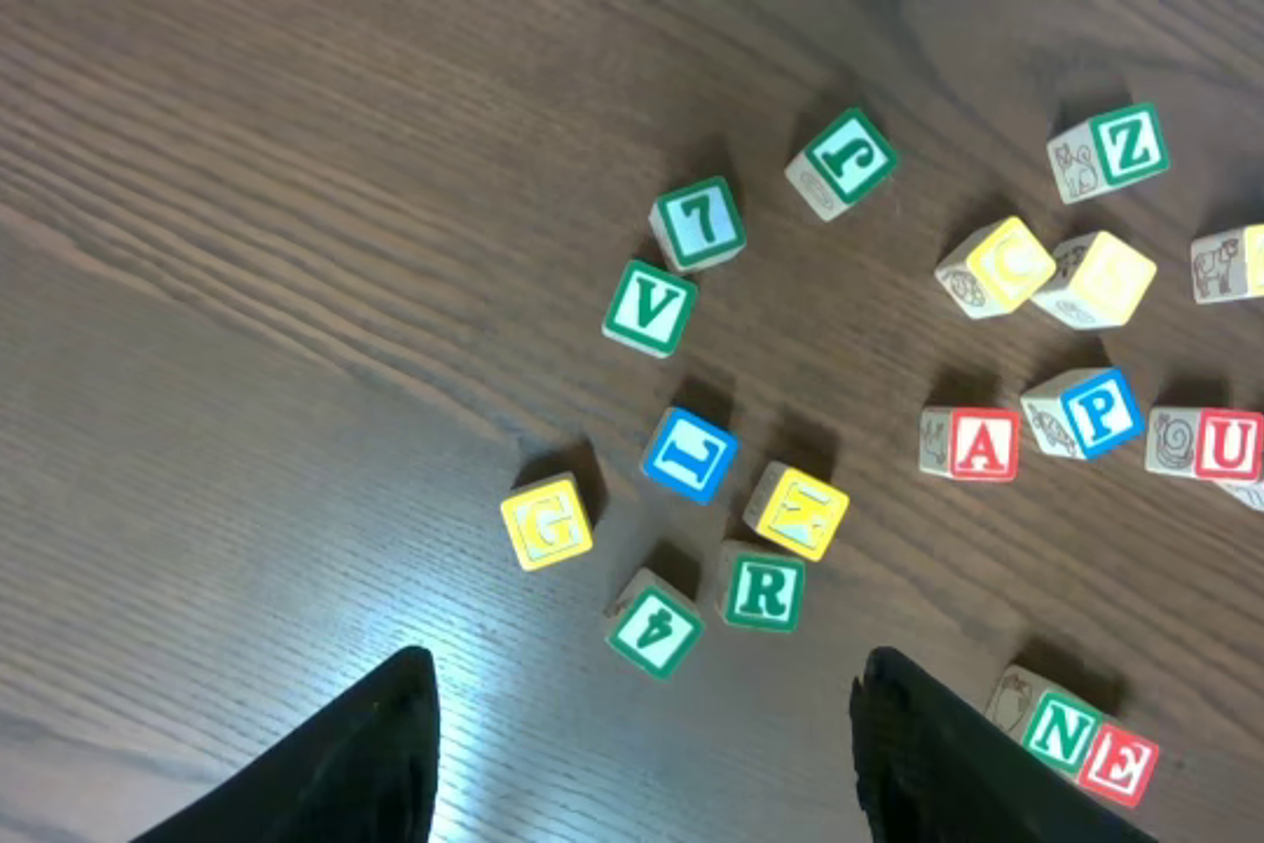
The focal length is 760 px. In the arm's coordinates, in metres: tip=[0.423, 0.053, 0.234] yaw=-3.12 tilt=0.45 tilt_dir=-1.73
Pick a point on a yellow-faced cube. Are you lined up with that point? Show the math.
Yellow-faced cube: at (544, 513)
Where the gripper would land: (587, 492)
Error right in the picture ~ -0.018 m
Error up in the picture ~ -0.006 m
Picture right, in the arm's axes = (cos(yaw), sin(yaw)) = (cos(-3.12), sin(-3.12)) = (-1.000, -0.022)
Picture up, in the arm's axes = (-sin(yaw), cos(yaw)) = (0.022, -1.000)
Move = error right * picture right + error up * picture up = -0.018 * (-1.000, -0.022) + (-0.006) * (0.022, -1.000) = (0.018, 0.006) m
Goal = tip + move = (0.423, 0.053) + (0.018, 0.006) = (0.441, 0.059) m
Distance to move = sqrt(0.018**2 + 0.006**2) = 0.019 m
Lined up (within 0.02 m)? 0.019 < 0.02, so yes
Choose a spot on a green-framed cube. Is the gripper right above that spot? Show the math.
Green-framed cube: at (651, 305)
Where the gripper would land: (587, 492)
Error right in the picture ~ 0.024 m
Error up in the picture ~ 0.079 m
Picture right, in the arm's axes = (cos(yaw), sin(yaw)) = (cos(-3.12), sin(-3.12)) = (-1.000, -0.022)
Picture up, in the arm's axes = (-sin(yaw), cos(yaw)) = (0.022, -1.000)
Move = error right * picture right + error up * picture up = 0.024 * (-1.000, -0.022) + 0.079 * (0.022, -1.000) = (-0.022, -0.080) m
Goal = tip + move = (0.423, 0.053) + (-0.022, -0.080) = (0.401, -0.027) m
Distance to move = sqrt((-0.022)**2 + (-0.080)**2) = 0.083 m
Lined up (within 0.02 m)? 0.083 >= 0.02, so no
